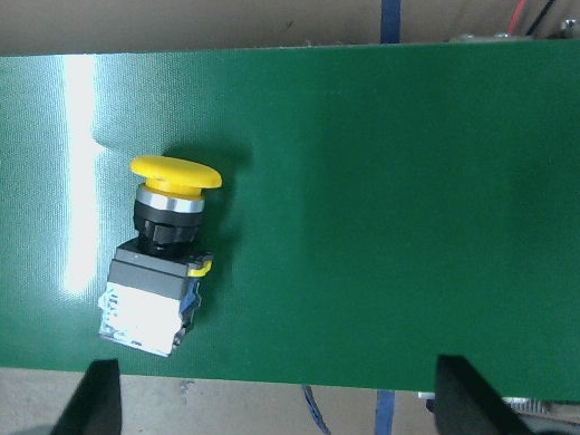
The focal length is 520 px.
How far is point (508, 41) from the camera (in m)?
0.21
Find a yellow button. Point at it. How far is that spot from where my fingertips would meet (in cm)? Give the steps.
Where the fingertips would meet: pixel (274, 369), depth ≈ 16.0 cm
Yellow button: pixel (171, 176), depth ≈ 20.9 cm
Ahead = object depth - fingertip depth = 20.9 - 16.0 = 4.9 cm
Right of the fingertips ≈ -3.8 cm
Down from the fingertips ≈ -6.0 cm
Total distance = √(ahead² + right² + down²) = √(4.9² + (-3.8)² + (-6.0)²) = 8.6 cm
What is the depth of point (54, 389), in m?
0.33
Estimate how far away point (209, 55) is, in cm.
22.9
